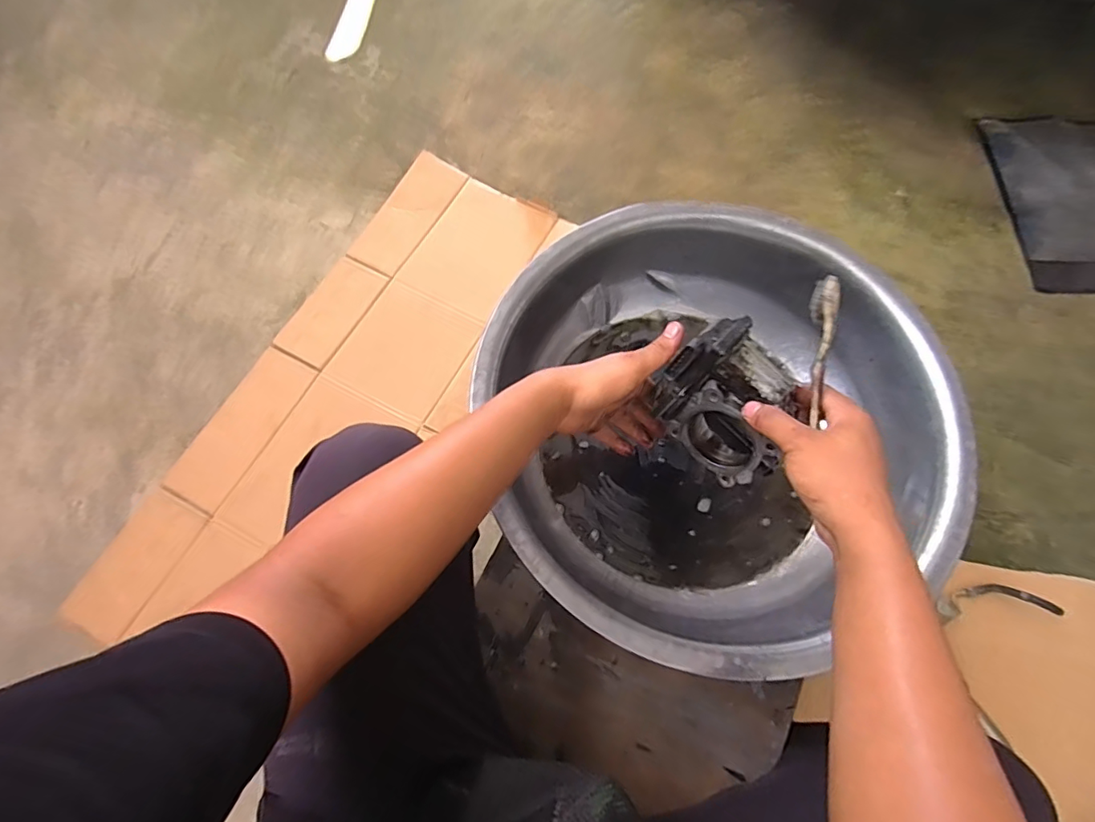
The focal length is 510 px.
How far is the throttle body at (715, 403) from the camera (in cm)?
47.3
